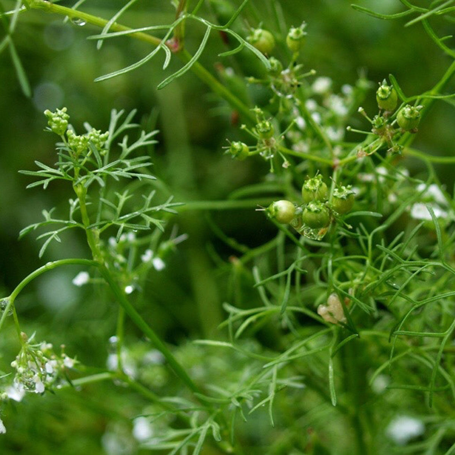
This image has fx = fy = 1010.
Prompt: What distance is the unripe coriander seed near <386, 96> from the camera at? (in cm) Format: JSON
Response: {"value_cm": 15.7}

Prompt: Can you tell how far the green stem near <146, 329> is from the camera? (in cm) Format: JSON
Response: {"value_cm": 16.4}

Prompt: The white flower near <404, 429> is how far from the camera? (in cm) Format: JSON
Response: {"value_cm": 21.7}

